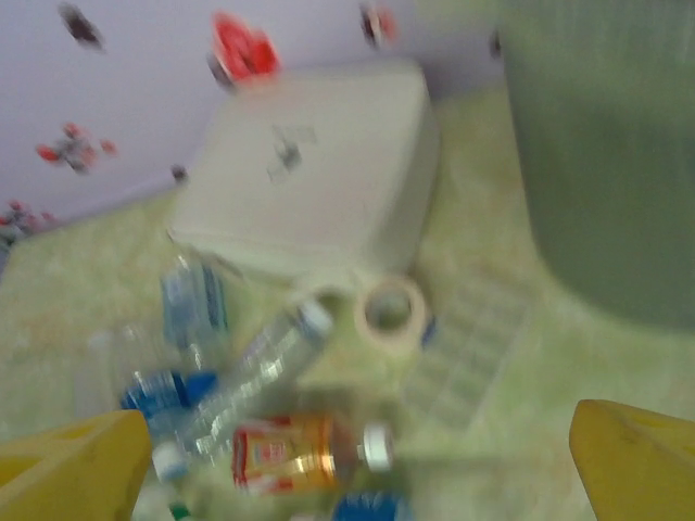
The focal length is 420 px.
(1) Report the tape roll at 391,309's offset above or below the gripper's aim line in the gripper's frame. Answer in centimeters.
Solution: Down by 12.7 centimeters.
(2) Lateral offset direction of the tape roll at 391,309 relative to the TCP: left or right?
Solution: Right.
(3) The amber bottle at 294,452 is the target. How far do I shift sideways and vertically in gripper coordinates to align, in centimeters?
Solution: Left by 4.6 centimeters / down by 20.3 centimeters.
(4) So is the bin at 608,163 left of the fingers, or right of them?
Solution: Right.
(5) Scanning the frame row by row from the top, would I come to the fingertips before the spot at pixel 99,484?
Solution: Yes.
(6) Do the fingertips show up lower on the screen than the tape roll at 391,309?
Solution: Yes.
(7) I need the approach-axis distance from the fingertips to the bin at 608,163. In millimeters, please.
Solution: 121 millimeters.
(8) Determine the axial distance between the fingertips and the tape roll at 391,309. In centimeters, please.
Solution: 25.8 centimeters.
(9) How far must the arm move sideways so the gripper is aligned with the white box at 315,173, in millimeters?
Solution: Left by 36 millimeters.
